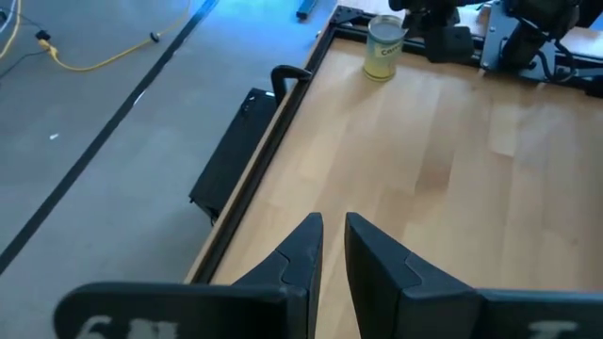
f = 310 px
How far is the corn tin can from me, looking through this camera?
0.529 m.
